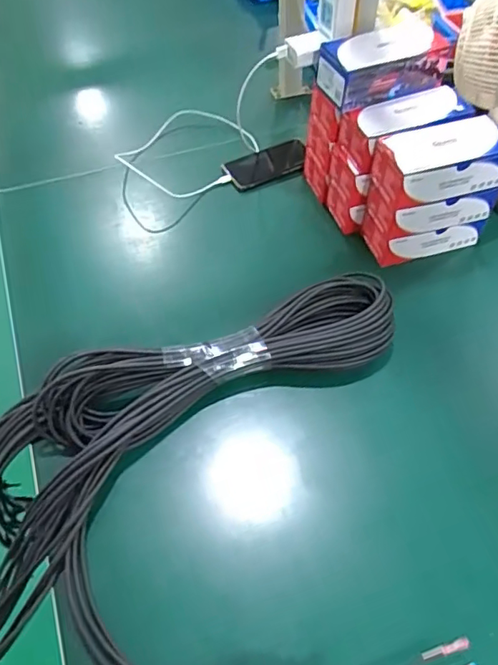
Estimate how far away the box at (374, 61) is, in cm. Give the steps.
Endpoints: (316, 83), (448, 47)
Physical span ≈ 19.4 cm
Apparent span = √((448 - 316)² + (83 - 47)²) = 137 px
Focal length ≈ 530 px
Distance = focal length · physical span / apparent span = 530 · 19.4 / 137 = 75.1 cm
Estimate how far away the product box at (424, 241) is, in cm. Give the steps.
Endpoints: (361, 235), (477, 243)
Physical span ≈ 18.0 cm
Apparent span = √((477 - 361)² + (243 - 235)²) = 116 px
Distance = focal length · physical span / apparent span = 530 · 18.0 / 116 = 82.2 cm
